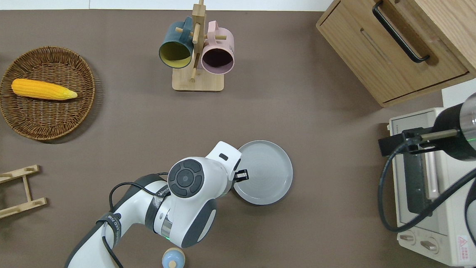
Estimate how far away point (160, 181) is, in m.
0.603
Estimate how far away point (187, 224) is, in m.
0.531
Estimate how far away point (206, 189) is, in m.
0.522
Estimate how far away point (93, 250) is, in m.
0.448
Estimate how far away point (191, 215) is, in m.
0.529
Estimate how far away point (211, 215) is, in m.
0.563
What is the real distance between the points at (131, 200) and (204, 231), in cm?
15.6
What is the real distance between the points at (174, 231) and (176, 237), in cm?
1.2
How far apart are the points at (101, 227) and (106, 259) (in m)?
0.070
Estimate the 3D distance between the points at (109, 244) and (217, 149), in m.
0.293
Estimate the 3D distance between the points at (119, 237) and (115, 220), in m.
0.041
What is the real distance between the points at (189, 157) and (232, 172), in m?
0.140
